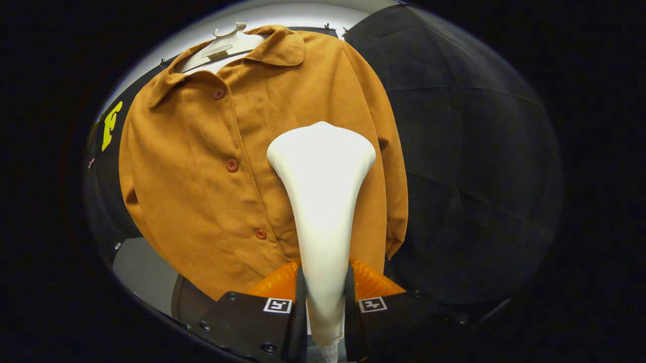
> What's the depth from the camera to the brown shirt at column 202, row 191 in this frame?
155 mm
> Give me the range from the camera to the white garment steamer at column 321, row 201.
118 mm
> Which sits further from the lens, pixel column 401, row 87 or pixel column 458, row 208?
pixel column 401, row 87
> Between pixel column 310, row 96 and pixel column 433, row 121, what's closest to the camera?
pixel column 310, row 96
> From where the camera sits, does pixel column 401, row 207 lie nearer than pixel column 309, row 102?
no
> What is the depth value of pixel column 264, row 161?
166 mm
